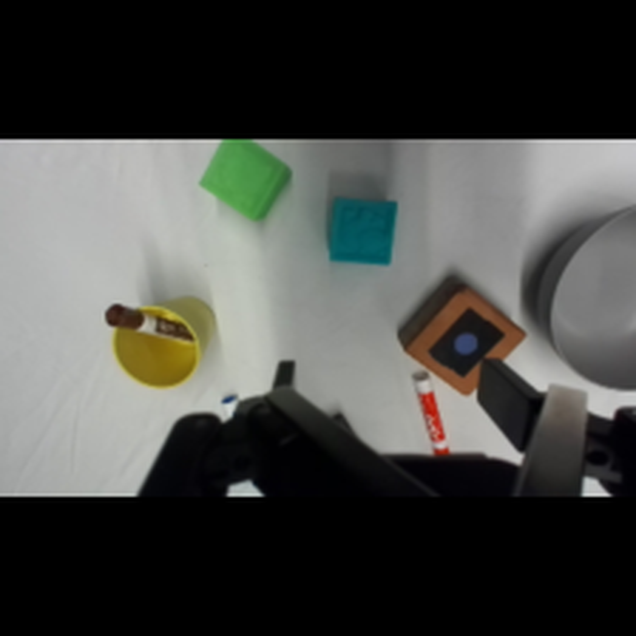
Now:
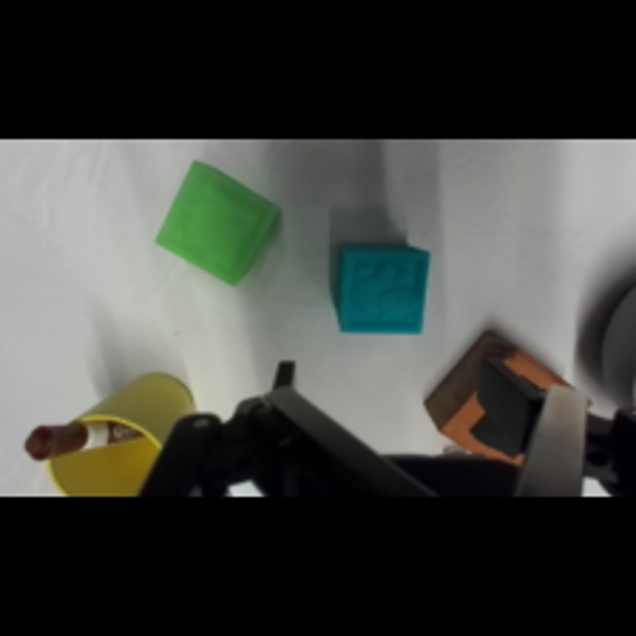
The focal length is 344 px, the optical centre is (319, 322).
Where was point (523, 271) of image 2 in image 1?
[479, 228]
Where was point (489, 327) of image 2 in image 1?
[452, 274]
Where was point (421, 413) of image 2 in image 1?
[393, 338]
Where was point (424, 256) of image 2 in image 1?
[393, 205]
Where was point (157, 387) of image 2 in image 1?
[190, 302]
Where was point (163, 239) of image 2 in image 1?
[204, 182]
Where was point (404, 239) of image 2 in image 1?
[383, 197]
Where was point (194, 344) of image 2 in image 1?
[219, 274]
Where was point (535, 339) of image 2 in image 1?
[487, 285]
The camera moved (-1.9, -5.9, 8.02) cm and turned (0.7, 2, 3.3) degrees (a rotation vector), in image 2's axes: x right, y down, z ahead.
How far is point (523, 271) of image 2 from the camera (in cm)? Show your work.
Same point in image 1: (479, 228)
Lens distortion: small
Without the rotation = (479, 228) rotated by (-0.7, -2, -3.3) degrees = (459, 225)
Shift in x = 459 - 523 = -64 px
Pixels from centre = 459 - 319 = 140 px
Depth = (focal length × move right - pixels from centre × move ahead) / shift = (344 × (-1.9) - 140 × 8.02) / (-64) = (-653.6 - 1122.8) / (-64) = -1776.4 / (-64) = 27.8 cm
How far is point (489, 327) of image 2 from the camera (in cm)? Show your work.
Same point in image 1: (452, 274)
Lens distortion: small
Without the rotation = (452, 274) rotated by (-0.7, -2, -3.3) degrees = (435, 272)
Shift in y = 272 - 327 = -55 px
Pixels from centre = 272 - 322 = -50 px
Depth = (focal length × move down - pixels from centre × move ahead) / shift = (344 × (-5.9) - (-50) × 8.02) / (-55) = (-2029.6 - (-401)) / (-55) = -1628.6 / (-55) = 29.6 cm
